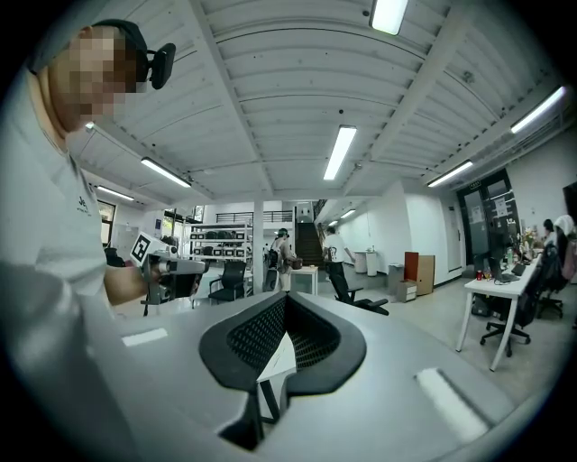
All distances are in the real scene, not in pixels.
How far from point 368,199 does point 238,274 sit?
181.71 inches

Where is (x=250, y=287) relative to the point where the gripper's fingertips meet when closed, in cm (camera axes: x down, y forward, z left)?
(166.9, 339.2, 105.5)

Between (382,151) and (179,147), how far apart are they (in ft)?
11.28

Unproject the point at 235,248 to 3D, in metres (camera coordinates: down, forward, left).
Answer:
(0.610, 3.388, 1.377)

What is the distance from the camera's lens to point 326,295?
10.592ft

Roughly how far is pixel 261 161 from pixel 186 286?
2.45 m

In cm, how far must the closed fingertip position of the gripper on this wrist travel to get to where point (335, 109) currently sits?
208.1

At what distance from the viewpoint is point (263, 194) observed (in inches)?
155.27

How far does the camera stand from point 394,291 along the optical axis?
246.5 centimetres

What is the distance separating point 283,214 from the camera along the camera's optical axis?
5.50 metres

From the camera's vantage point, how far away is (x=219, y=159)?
7.715ft

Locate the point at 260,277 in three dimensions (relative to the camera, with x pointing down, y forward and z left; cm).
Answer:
(142.9, 354.0, 77.8)

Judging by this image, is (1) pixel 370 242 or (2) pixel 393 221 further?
(1) pixel 370 242

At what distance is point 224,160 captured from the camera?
241.0cm

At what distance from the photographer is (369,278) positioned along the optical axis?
344.4cm

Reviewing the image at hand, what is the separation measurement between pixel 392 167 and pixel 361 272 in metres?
3.56

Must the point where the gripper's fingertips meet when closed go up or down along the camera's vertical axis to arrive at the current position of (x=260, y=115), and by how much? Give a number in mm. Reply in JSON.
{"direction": "up", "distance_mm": 1505}

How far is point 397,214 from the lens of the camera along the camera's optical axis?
9.766ft

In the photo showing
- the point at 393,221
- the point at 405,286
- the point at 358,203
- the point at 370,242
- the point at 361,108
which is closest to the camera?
the point at 361,108

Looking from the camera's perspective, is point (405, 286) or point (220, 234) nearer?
point (405, 286)

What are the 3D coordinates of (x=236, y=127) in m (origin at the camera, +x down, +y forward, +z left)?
(-1.249, 1.462, 0.664)

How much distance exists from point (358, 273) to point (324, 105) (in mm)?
4840

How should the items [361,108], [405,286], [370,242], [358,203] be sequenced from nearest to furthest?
[361,108]
[405,286]
[370,242]
[358,203]

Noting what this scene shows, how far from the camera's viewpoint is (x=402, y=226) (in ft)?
9.16

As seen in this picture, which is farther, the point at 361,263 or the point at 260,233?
the point at 361,263

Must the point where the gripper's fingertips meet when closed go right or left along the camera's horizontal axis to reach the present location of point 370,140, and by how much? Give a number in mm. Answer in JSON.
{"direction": "right", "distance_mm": 1358}

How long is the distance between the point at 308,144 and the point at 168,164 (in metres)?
2.91
